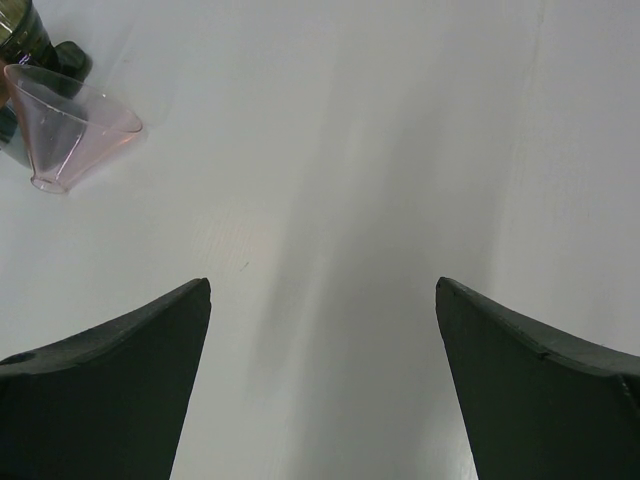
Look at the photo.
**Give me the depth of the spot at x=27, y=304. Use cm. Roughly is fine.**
Approximately 36 centimeters

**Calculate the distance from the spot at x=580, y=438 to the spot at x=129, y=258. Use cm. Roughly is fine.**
Approximately 36 centimeters

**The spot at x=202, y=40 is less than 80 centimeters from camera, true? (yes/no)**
Yes

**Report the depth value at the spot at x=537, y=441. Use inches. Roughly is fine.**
Approximately 3 inches

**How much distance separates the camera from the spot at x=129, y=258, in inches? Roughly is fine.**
Approximately 14 inches

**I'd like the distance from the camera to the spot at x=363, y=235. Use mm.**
Approximately 291 millimeters

